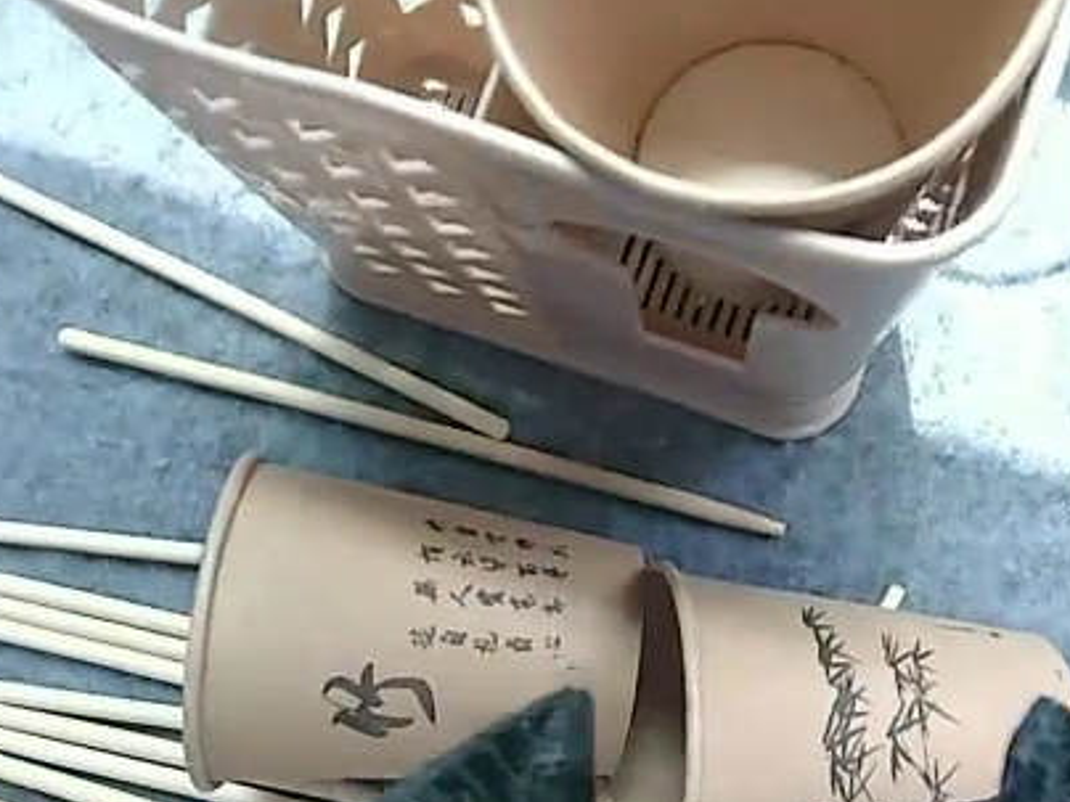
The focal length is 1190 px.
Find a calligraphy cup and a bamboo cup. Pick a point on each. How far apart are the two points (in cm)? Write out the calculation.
Calligraphy cup: at (411, 631), depth ≈ 23.6 cm
Bamboo cup: at (854, 737), depth ≈ 22.7 cm
Gap in the image plane ≈ 8.8 cm
Depth gap = 23.6 − 22.7 = 0.9 cm
Total distance = √(gap in the image plane² + depth gap²) = √(8.8² + 0.9²) = 8.8 cm
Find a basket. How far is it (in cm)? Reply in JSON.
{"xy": [268, 25], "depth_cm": 24.1}
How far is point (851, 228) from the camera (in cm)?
15.9
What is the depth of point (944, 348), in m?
0.31
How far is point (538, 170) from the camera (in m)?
0.15
